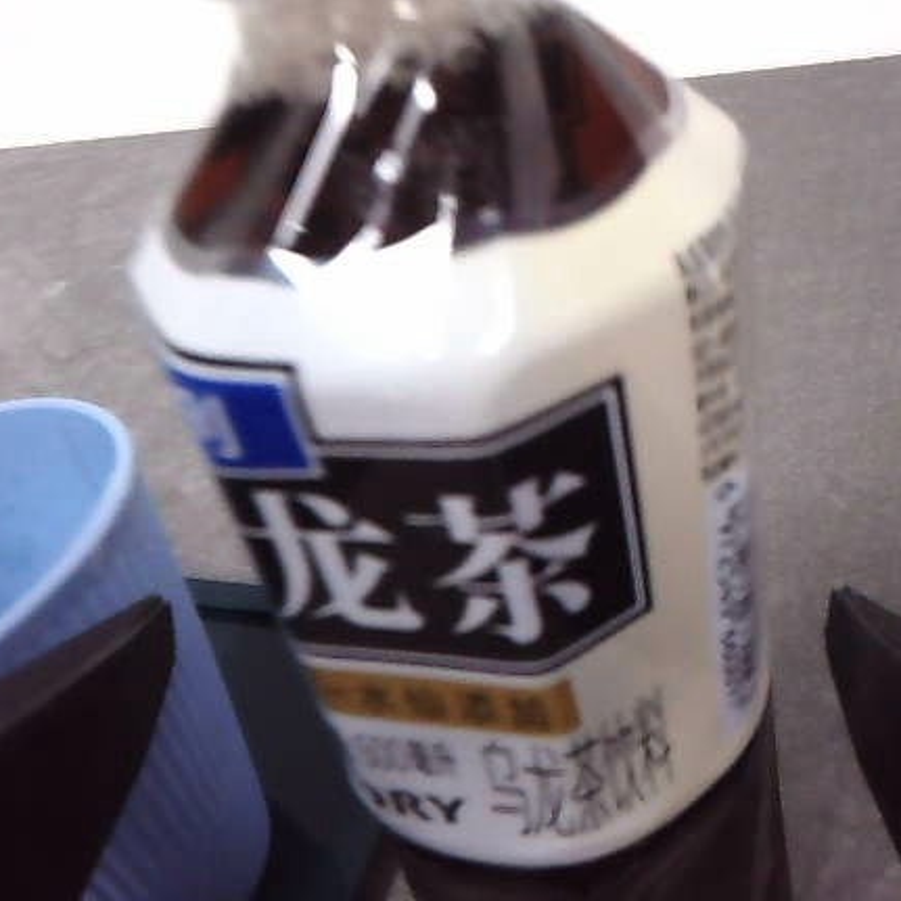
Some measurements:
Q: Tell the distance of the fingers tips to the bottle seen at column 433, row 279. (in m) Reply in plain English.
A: Distance from the fingertips to the bottle seen at column 433, row 279: 0.065 m.
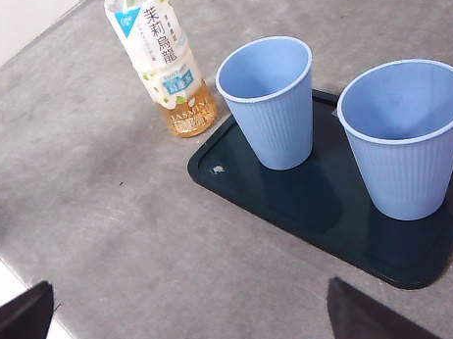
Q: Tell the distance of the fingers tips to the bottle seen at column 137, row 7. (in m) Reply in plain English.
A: Distance from the fingertips to the bottle seen at column 137, row 7: 0.329 m.
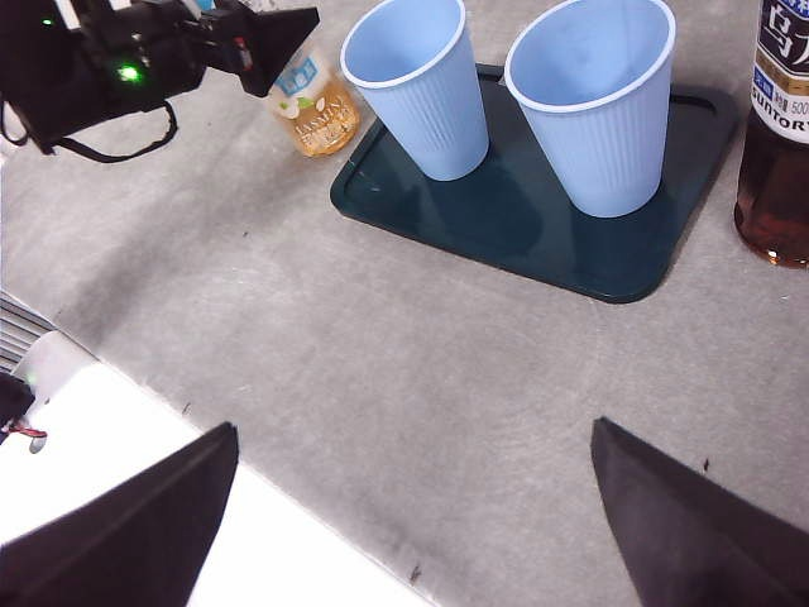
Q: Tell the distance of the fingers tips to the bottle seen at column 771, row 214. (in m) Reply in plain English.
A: Distance from the fingertips to the bottle seen at column 771, row 214: 0.252 m.
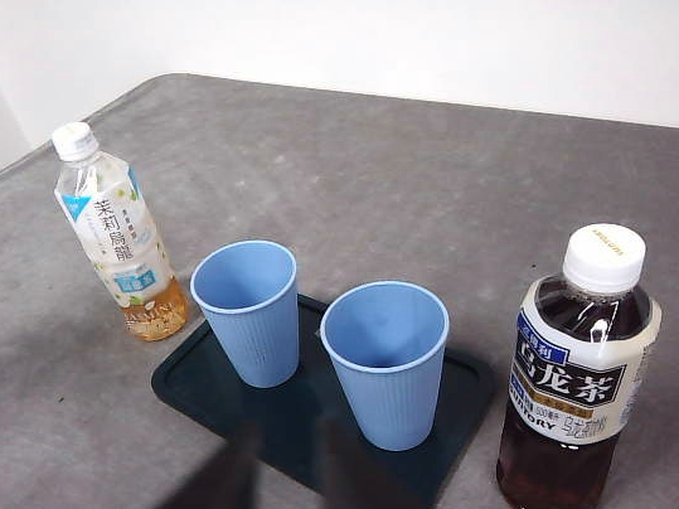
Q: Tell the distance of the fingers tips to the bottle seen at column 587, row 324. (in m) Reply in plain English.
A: Distance from the fingertips to the bottle seen at column 587, row 324: 0.189 m.
